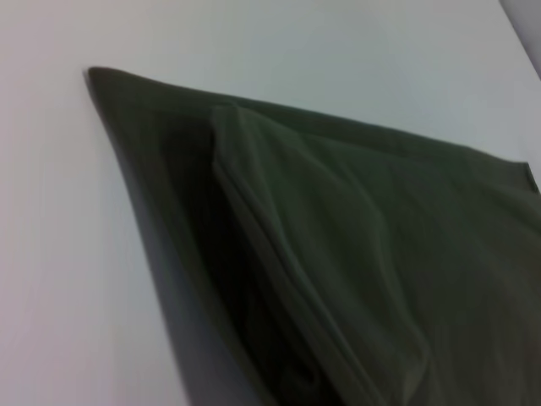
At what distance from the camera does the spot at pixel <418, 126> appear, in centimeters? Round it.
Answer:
About 47 centimeters.
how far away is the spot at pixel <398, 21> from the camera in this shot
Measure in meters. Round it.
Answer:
About 0.56 meters.
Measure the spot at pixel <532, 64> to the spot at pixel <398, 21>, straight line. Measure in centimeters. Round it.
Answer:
About 50 centimeters.
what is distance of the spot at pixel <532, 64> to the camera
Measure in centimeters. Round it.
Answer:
About 93 centimeters.
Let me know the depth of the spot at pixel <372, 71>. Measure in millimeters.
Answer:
About 456 millimeters.
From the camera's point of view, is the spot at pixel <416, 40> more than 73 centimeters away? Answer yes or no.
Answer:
No.
